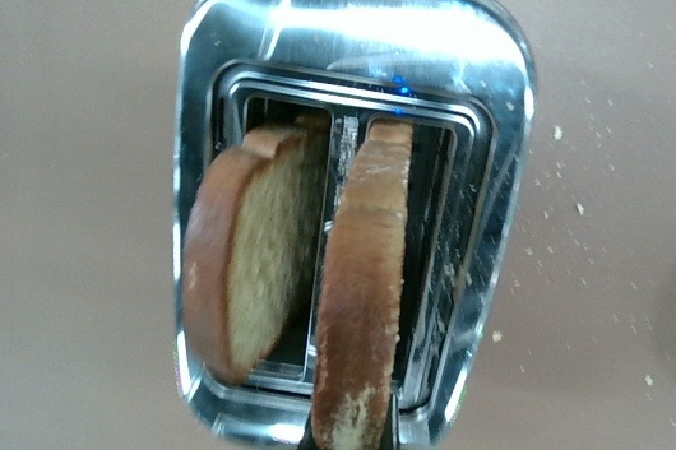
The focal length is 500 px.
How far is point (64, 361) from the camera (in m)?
0.476
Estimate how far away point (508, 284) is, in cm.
42.8
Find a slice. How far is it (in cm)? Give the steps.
Location: (360, 300)
Edge pixels: (317, 315), (399, 321)
Size in pixels = √((399 - 317)² + (321 - 315)²) = 82 px
Real size ≈ 1.9 cm
Depth = focal length · real size / size in pixels = 500 · 1.9 / 82 = 11.6 cm
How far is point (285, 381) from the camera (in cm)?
25.4
